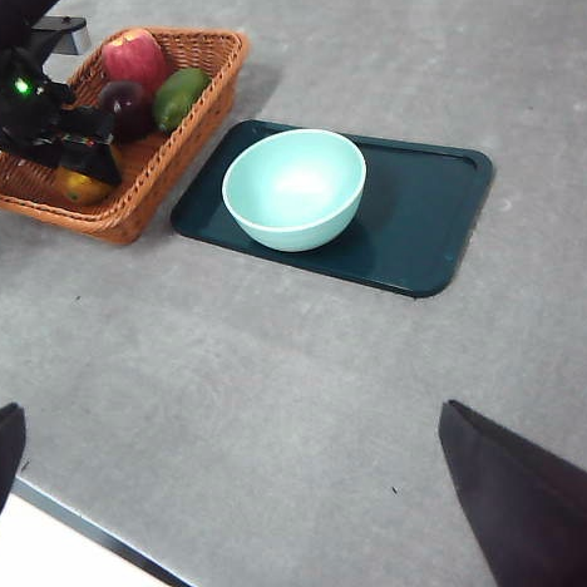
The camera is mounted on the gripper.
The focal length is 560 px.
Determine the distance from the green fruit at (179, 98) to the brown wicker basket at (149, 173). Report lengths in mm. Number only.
112

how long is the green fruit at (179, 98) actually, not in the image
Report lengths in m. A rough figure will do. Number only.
0.08

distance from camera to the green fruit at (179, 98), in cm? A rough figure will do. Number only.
58

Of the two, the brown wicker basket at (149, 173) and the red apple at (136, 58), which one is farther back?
red apple

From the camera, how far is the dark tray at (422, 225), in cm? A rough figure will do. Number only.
48

